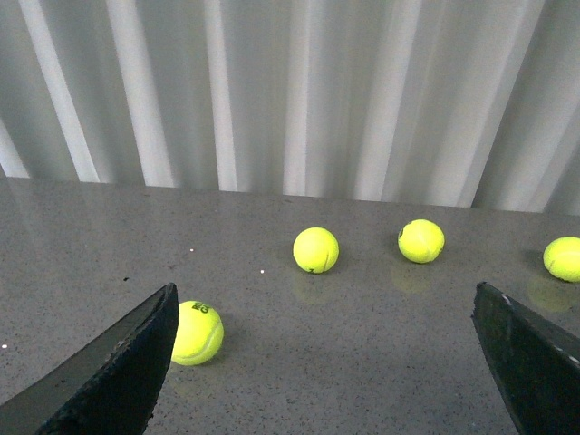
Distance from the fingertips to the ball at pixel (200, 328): 298 mm.
